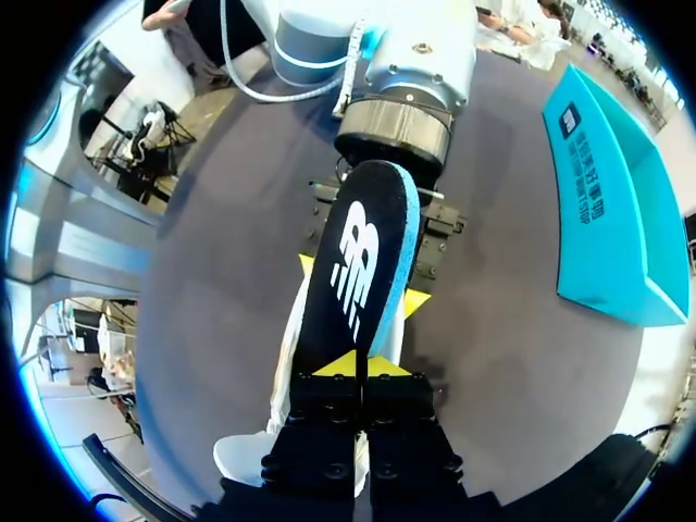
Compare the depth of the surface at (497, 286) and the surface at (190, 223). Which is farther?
surface at (190, 223)
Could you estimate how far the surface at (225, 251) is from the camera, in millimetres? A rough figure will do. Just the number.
267
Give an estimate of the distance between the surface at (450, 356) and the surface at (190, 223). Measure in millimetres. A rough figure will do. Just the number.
408
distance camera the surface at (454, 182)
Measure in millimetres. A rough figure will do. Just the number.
252
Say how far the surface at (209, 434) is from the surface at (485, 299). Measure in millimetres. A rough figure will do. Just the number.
432
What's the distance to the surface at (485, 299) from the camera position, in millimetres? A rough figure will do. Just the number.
223
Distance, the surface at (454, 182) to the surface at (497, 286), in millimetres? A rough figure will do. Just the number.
135
